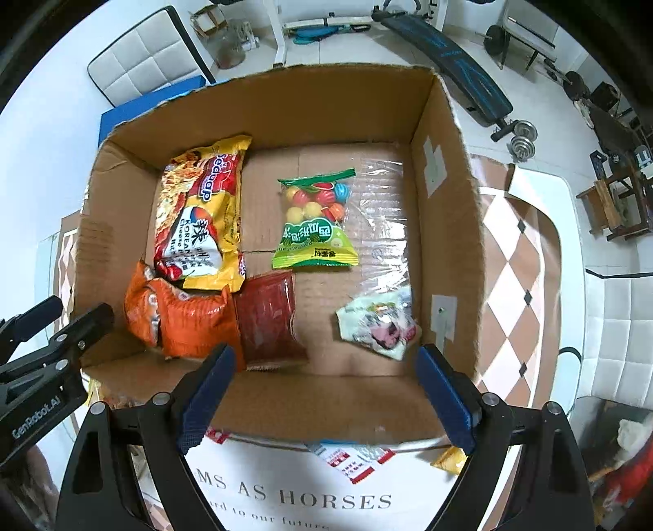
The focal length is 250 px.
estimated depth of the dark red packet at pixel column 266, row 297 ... 22.0 cm.
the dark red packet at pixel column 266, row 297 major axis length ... 8.8 cm.
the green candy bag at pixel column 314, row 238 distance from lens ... 19.9 cm.
